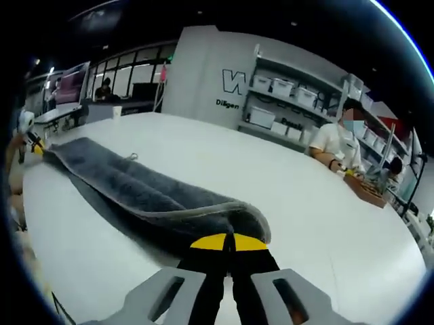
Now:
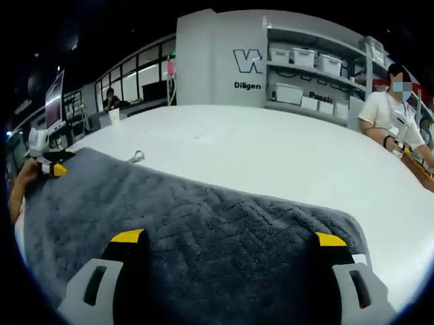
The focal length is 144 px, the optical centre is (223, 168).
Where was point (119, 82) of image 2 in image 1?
[113, 72]
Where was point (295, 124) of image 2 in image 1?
[247, 144]
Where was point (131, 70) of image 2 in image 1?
[127, 64]
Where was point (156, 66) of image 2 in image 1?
[151, 67]
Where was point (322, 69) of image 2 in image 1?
[296, 100]
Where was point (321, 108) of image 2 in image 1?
[289, 134]
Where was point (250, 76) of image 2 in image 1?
[232, 96]
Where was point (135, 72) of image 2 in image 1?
[131, 67]
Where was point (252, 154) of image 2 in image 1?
[209, 156]
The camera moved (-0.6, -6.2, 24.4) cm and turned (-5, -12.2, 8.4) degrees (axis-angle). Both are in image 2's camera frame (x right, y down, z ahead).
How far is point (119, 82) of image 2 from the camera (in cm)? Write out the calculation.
In image 1: (113, 72)
Lens distortion: too large to triangulate
Depth ≈ 339.8 cm
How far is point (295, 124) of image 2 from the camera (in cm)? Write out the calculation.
In image 1: (247, 144)
Lens distortion: too large to triangulate
Depth ≈ 49.2 cm
